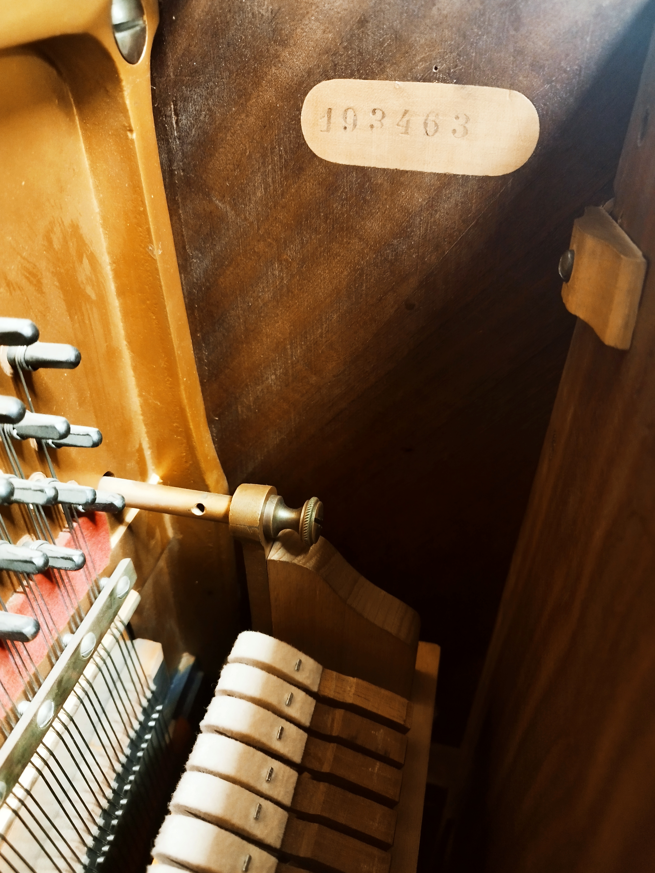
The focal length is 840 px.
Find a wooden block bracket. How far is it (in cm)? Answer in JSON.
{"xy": [605, 278], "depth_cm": 24.0}
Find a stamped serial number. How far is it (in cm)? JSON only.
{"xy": [419, 126], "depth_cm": 28.5}
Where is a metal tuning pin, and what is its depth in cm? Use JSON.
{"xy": [44, 356], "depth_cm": 25.6}
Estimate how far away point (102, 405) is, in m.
0.325
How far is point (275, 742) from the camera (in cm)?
30.7
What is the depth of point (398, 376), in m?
0.343
